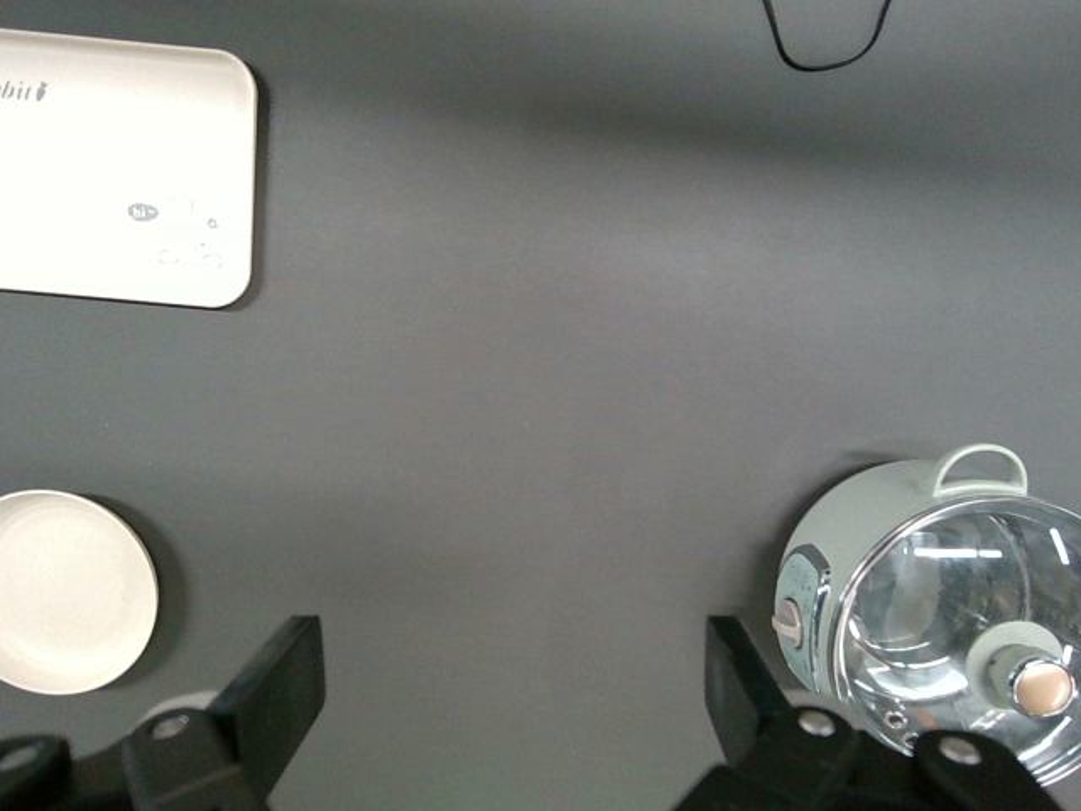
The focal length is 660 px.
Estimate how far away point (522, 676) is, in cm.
64.4
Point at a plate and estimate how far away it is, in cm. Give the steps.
Pixel: (76, 570)
Edges: (79, 497), (79, 691)
Span in pixels = 691 - 497 = 194 px
Real span ≈ 19.0 cm
Distance from the camera = focal length × real span / span in pixels = 660 × 19.0 / 194 = 64.6 cm
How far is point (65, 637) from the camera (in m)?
0.632
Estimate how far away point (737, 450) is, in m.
0.618
